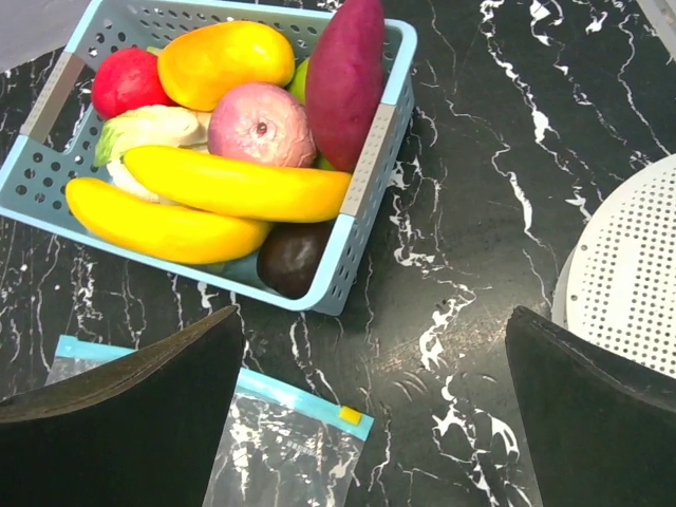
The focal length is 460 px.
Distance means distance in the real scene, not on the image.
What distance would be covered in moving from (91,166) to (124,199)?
152 mm

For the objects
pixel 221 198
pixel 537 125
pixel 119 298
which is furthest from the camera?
pixel 119 298

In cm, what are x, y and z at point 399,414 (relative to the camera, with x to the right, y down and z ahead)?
(4.4, 11.3, 31.8)

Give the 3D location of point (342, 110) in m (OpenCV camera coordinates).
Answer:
(0.004, -0.090, 0.290)

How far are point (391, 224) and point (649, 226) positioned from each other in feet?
0.585

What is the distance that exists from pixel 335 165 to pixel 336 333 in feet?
0.411

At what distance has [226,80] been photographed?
344mm

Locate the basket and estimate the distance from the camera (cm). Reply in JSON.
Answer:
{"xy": [358, 232], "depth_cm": 30.4}

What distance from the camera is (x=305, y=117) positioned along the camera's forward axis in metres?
0.319

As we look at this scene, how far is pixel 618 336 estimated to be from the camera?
23.2 centimetres

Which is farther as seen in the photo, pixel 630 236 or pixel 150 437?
pixel 630 236

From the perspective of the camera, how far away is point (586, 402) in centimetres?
8.7

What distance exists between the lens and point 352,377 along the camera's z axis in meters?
0.336

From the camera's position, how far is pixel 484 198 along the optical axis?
344 millimetres

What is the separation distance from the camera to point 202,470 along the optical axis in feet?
0.387

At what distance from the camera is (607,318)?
23.5cm

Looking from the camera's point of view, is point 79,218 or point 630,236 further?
point 79,218

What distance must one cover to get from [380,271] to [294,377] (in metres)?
0.104
